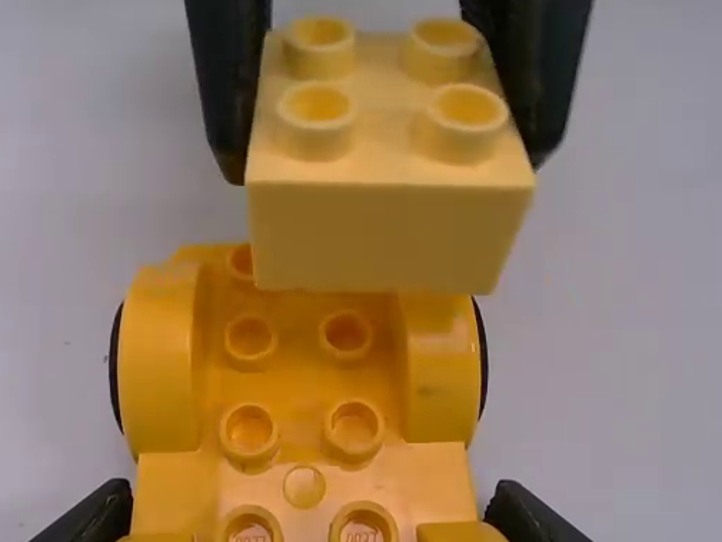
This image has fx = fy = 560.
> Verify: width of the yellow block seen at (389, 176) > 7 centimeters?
No
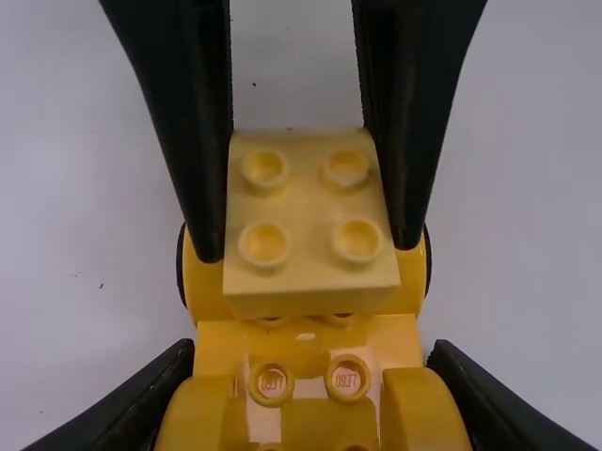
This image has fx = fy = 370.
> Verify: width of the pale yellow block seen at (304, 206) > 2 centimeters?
Yes
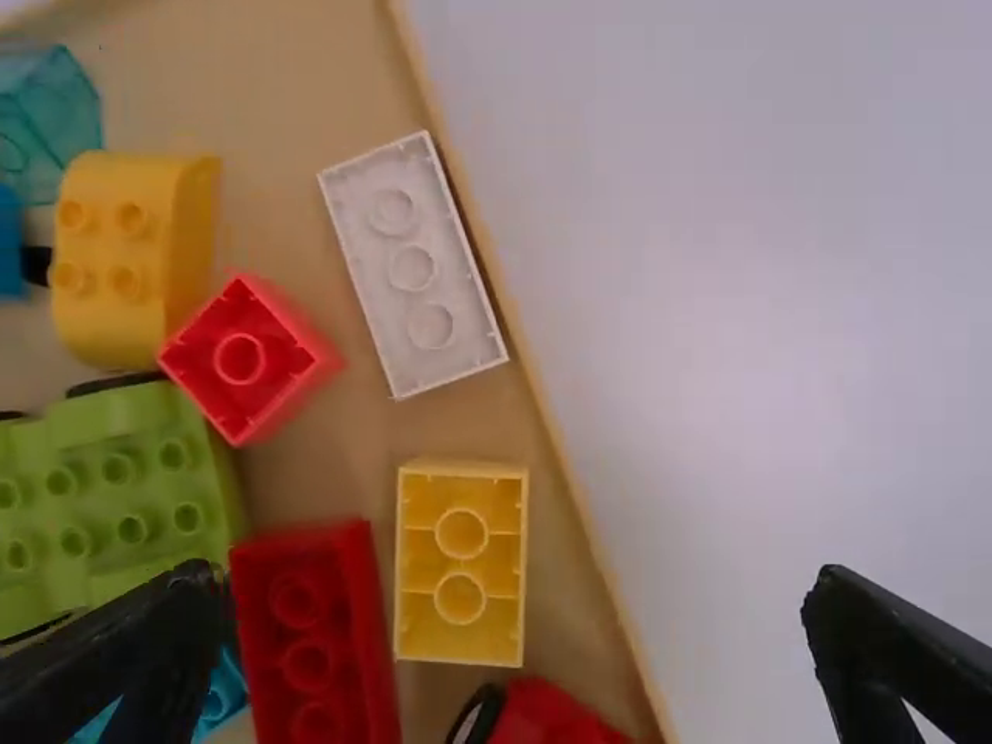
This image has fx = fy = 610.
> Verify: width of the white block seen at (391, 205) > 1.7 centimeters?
Yes
